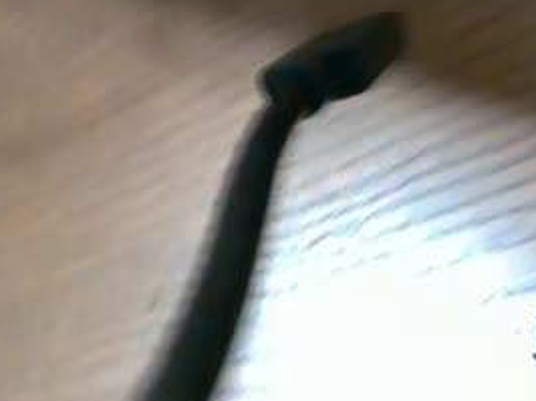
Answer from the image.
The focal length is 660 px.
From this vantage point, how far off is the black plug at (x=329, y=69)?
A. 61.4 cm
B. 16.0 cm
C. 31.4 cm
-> B. 16.0 cm
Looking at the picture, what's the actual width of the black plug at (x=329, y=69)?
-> 1.6 cm
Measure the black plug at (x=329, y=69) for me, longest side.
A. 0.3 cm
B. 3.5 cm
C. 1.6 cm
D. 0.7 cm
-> B. 3.5 cm
